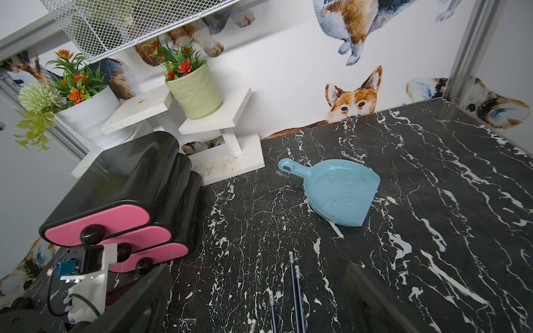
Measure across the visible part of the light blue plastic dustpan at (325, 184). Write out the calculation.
Real size: about 20.4 cm
Endpoints: (278, 164), (370, 203)
Apparent size = sqrt((370 - 278)^2 + (203 - 164)^2) = 100 px
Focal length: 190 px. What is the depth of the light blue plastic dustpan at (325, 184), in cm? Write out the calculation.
Distance from the camera = focal length * real size / apparent size = 190 * 20.4 / 100 = 38.8 cm
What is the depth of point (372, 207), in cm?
34.6
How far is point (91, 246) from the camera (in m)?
0.267
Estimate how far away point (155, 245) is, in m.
0.350
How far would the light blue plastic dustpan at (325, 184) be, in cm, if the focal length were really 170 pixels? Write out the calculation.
Distance from the camera = focal length * real size / apparent size = 170 * 20.4 / 100 = 34.7 cm
